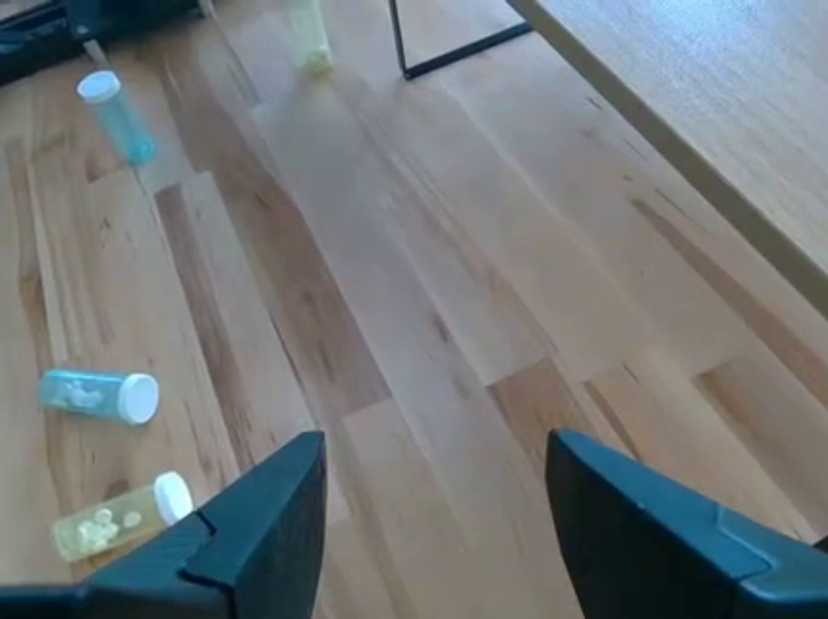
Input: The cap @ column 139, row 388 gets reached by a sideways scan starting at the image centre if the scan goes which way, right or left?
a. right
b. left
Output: b.
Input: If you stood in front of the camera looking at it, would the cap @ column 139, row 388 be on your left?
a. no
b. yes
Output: a.
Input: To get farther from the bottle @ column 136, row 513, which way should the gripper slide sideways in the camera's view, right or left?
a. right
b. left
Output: a.
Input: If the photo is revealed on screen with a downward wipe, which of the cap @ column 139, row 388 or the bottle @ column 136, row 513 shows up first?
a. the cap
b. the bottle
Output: a.
